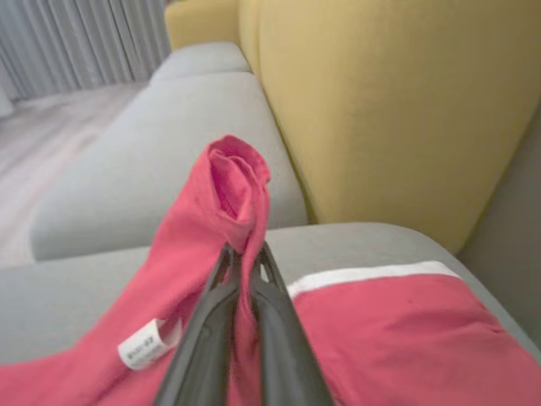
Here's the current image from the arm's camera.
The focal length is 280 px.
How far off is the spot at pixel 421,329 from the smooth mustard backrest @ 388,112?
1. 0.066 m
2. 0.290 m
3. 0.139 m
2.
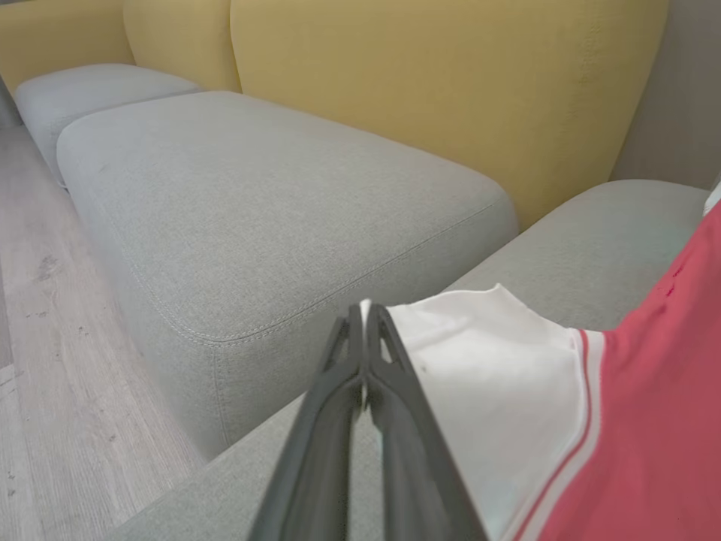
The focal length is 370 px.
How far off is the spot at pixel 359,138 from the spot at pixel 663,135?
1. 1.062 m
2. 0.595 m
2.
